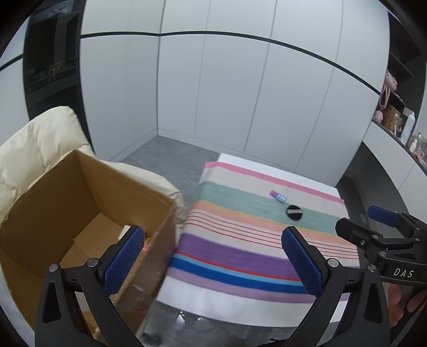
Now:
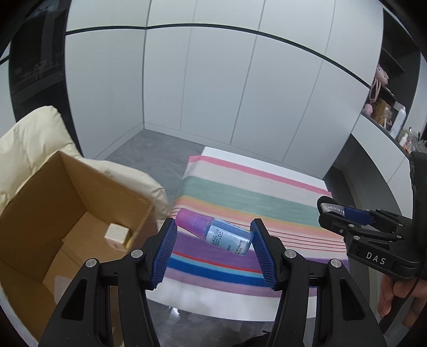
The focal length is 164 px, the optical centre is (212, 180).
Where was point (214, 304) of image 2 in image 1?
[229, 310]
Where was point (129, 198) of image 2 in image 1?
[149, 199]
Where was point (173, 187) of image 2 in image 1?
[186, 193]
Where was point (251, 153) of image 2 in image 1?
[264, 161]
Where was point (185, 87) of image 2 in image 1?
[199, 94]
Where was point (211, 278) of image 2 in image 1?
[227, 283]
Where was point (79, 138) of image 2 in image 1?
[93, 142]
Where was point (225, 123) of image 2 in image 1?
[239, 131]
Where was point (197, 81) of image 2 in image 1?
[212, 88]
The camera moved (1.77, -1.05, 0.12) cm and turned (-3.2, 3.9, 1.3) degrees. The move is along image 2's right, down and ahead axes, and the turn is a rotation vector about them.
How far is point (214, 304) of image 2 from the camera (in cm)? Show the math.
Same point in image 1: (229, 310)
Lens distortion: too large to triangulate
Depth ≈ 25.7 cm
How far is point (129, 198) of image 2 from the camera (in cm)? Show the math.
Same point in image 1: (149, 199)
Lens distortion: too large to triangulate
Depth ≈ 24.2 cm
